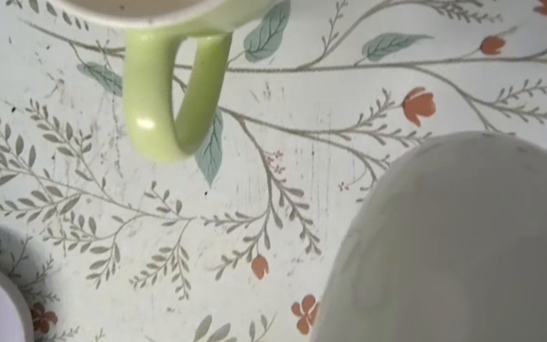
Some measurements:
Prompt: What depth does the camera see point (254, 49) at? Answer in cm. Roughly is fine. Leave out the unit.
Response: 22

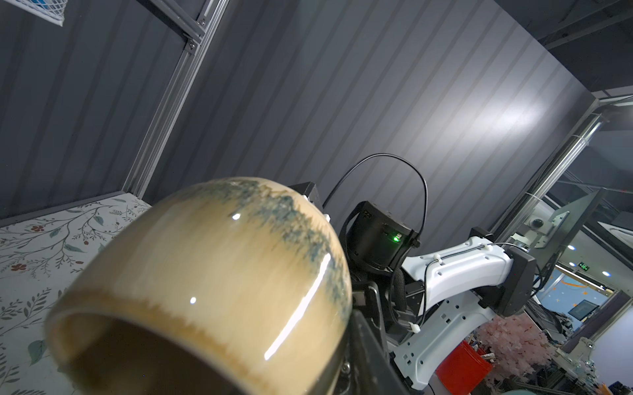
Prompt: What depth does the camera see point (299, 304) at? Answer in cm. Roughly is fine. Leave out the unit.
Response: 6

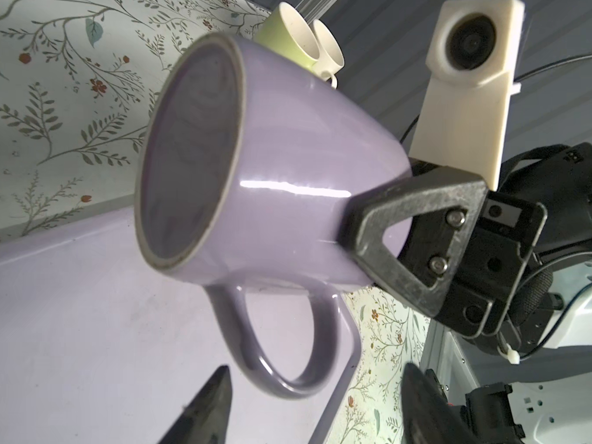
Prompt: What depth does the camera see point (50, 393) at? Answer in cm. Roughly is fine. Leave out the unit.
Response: 18

